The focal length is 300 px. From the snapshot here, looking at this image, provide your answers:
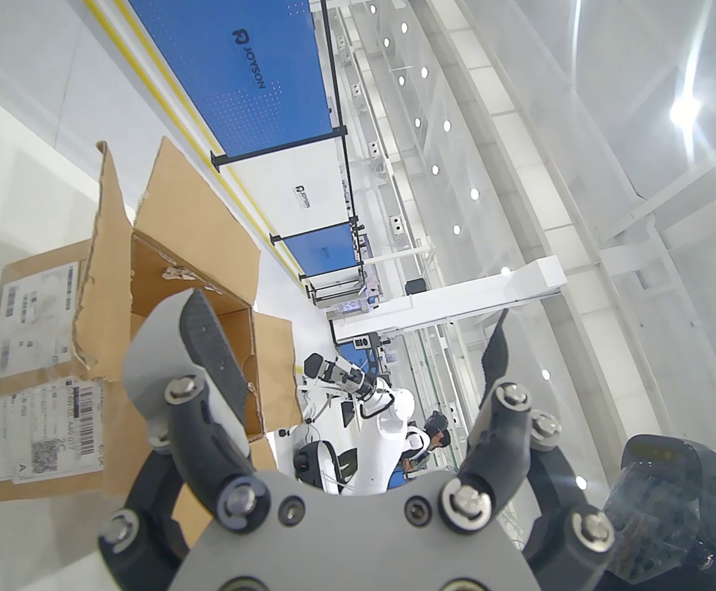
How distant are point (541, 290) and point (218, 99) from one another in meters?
4.866

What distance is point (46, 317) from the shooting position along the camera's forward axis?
0.271 meters

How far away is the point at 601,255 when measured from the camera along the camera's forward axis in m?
4.444

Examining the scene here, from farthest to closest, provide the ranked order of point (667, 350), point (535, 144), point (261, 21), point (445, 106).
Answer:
point (445, 106), point (535, 144), point (667, 350), point (261, 21)

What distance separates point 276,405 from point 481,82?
22.205 ft

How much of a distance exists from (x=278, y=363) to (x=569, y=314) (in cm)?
564.5

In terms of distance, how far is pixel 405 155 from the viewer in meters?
7.325

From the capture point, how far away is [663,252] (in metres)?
3.786

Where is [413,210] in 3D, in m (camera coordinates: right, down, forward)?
(1.320, -2.027, 7.181)

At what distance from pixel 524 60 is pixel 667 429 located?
242.83 inches

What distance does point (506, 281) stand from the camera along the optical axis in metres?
5.295

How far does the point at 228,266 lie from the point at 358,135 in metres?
7.411

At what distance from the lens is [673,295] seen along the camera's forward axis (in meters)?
3.775

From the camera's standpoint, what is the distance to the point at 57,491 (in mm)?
215

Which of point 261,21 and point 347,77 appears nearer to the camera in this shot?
point 261,21

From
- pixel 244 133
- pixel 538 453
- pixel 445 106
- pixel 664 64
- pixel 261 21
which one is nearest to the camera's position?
pixel 538 453

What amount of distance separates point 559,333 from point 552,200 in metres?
2.268

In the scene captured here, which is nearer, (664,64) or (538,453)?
(538,453)

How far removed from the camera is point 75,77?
3.863 feet

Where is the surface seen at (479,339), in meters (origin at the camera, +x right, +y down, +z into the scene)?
(2.733, 0.990, 6.748)

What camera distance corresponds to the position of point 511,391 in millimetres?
82

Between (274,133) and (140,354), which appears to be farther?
(274,133)

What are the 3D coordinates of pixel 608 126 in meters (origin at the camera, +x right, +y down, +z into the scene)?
(3.473, -2.353, 3.961)
